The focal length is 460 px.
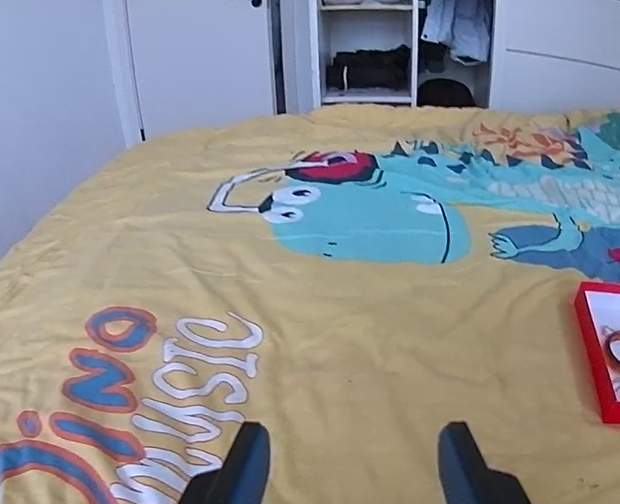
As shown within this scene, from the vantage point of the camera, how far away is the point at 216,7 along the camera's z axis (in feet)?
6.299

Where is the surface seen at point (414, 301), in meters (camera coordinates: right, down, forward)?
(0.131, 0.061, 0.567)

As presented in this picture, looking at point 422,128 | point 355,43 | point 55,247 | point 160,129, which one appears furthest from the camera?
point 160,129

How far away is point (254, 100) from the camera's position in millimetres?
2121

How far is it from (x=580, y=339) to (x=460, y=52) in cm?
137.8

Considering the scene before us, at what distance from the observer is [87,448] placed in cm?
39.1

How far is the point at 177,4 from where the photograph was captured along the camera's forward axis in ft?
6.464

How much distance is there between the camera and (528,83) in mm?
1518

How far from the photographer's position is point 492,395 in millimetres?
430

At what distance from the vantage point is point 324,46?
5.829ft

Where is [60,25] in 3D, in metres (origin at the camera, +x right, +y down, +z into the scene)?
(-1.187, -1.100, 1.753)

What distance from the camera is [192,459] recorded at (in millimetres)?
383

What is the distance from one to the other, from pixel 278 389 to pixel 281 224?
1.165ft

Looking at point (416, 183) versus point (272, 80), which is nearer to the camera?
point (416, 183)

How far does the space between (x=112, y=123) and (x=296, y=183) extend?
6.023ft

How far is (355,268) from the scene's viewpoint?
0.640 metres

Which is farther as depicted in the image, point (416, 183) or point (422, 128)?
point (422, 128)

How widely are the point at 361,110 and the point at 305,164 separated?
0.393m

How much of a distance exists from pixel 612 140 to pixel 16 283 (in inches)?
56.54

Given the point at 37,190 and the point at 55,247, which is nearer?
the point at 55,247

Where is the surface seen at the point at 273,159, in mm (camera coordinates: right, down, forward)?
(-85, -214, 1052)

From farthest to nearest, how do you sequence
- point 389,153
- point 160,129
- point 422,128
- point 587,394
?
point 160,129
point 422,128
point 389,153
point 587,394

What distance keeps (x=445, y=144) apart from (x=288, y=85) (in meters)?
1.292
